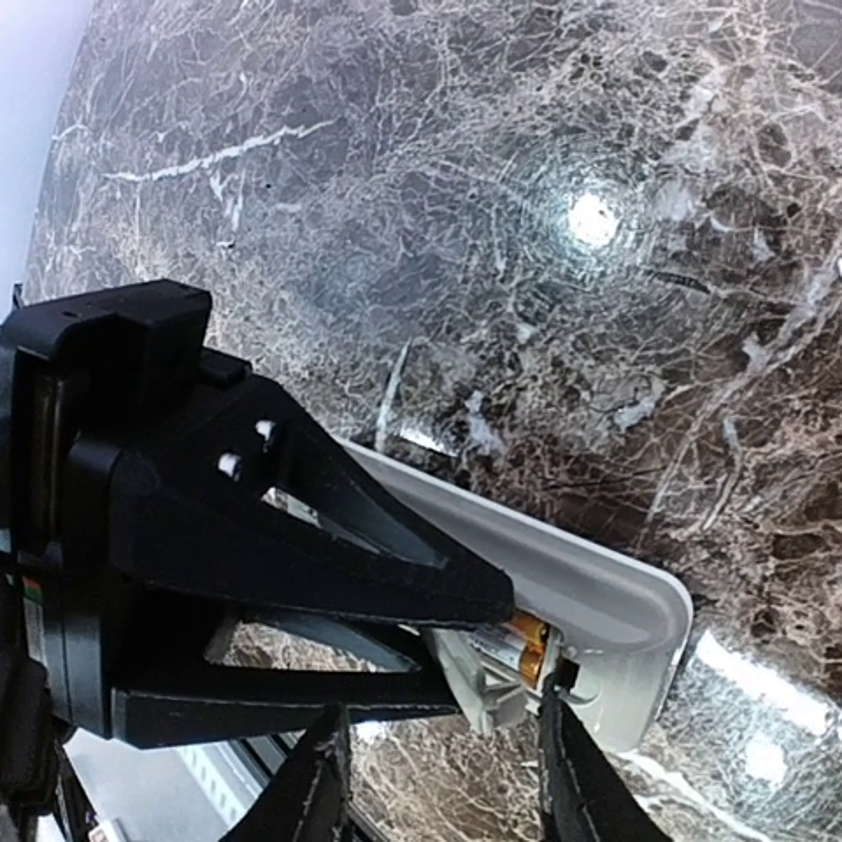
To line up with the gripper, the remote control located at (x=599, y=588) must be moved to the left in this image.
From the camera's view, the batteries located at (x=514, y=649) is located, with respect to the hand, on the right.
